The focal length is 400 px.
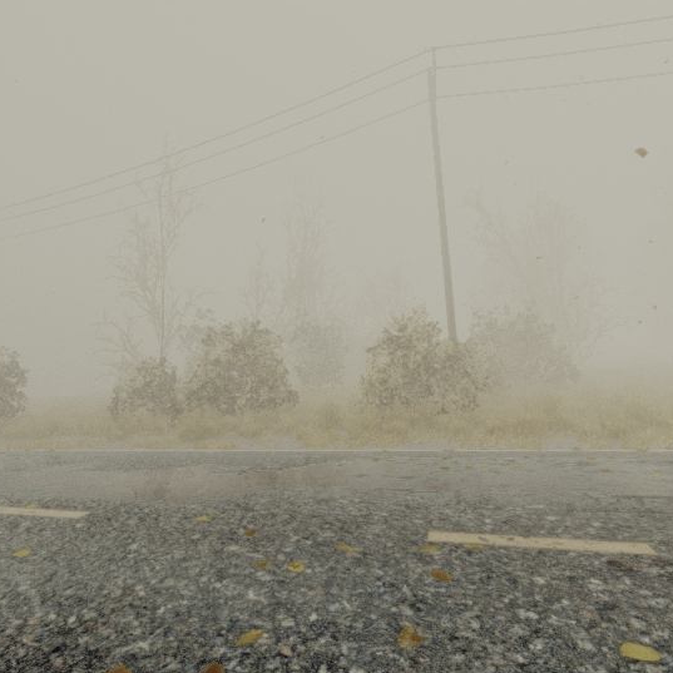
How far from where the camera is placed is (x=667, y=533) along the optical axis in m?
3.05

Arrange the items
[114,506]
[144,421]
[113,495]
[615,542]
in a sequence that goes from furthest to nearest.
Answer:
[144,421] > [113,495] > [114,506] > [615,542]

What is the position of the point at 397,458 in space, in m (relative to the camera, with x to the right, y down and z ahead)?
(0.92, 1.86, 6.13)

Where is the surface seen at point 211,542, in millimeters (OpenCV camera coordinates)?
(-1048, 1718, 3309)

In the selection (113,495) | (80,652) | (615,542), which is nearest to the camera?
(80,652)

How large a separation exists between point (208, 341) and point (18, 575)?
11.0 m

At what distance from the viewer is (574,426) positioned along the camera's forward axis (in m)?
8.38

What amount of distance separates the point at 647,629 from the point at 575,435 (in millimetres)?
6575

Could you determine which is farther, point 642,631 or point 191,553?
point 191,553

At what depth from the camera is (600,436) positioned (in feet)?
25.4

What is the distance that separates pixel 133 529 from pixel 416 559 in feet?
8.49

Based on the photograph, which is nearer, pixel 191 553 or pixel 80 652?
pixel 80 652

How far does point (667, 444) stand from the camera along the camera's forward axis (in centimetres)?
662

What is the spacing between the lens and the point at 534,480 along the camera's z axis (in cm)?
452

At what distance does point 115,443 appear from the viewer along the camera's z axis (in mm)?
10302

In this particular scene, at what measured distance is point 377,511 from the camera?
3781 millimetres

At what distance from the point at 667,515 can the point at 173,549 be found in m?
4.04

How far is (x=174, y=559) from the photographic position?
3040 millimetres

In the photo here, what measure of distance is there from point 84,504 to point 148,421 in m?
8.34

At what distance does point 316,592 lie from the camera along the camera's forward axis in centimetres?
251

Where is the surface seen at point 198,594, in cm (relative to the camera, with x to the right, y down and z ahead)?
(-89, 167, 255)

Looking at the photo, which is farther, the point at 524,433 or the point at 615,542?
the point at 524,433
